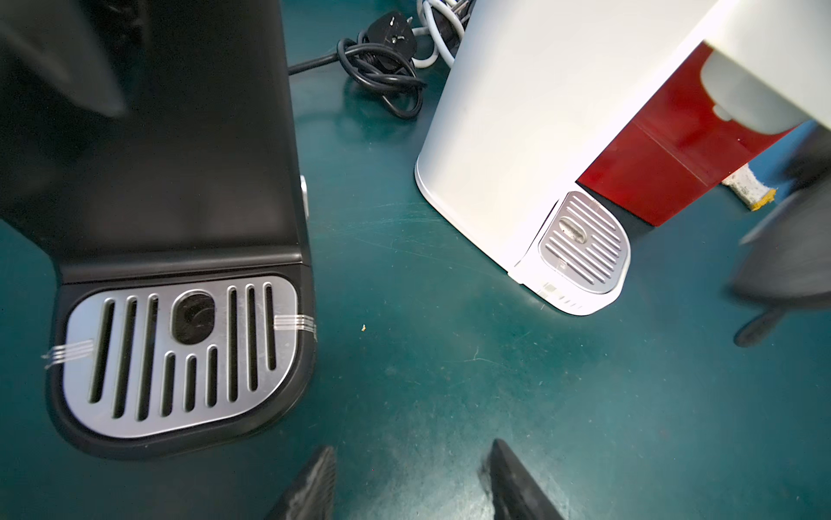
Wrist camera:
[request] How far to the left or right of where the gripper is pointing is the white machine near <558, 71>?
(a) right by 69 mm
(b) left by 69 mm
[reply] a
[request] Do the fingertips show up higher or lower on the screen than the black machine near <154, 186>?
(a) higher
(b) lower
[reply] b
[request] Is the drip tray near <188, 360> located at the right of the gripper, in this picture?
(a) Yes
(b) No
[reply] b
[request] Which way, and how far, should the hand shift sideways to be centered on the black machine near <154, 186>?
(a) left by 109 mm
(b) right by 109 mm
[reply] a
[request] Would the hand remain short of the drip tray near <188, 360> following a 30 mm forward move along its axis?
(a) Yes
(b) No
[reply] a
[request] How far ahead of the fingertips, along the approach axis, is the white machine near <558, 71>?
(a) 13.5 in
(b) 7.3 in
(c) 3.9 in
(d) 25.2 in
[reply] c
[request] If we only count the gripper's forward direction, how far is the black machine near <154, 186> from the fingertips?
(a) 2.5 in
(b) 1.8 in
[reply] a
